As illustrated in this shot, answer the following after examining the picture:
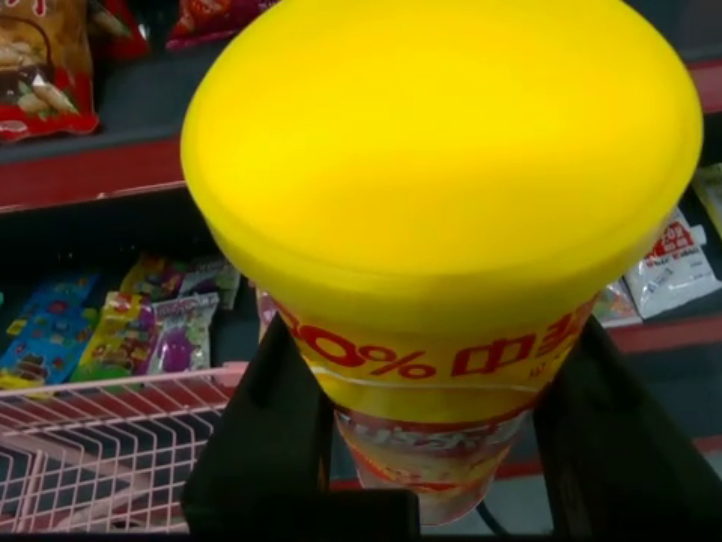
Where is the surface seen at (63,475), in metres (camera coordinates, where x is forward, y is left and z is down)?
(0.713, 0.418, 0.289)

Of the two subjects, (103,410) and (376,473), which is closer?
(376,473)

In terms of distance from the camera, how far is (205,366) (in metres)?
0.738

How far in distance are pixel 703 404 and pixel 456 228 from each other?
121.7 cm

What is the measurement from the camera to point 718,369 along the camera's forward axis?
102.3cm

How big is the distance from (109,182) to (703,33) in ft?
1.709

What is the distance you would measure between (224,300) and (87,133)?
1.360 ft

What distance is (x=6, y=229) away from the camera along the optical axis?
0.898 m

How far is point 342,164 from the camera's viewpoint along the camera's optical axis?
56 millimetres

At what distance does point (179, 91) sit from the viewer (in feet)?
1.562

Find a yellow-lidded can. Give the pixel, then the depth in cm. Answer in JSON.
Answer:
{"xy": [442, 211], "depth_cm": 5.2}

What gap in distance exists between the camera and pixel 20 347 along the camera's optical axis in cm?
82.4

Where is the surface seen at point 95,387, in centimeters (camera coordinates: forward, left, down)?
(51.4, 26.9, 12.0)

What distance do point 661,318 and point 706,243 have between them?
158mm

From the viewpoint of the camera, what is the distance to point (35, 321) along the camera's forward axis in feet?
2.814

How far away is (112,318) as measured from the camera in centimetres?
83.1

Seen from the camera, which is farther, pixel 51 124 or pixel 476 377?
pixel 51 124
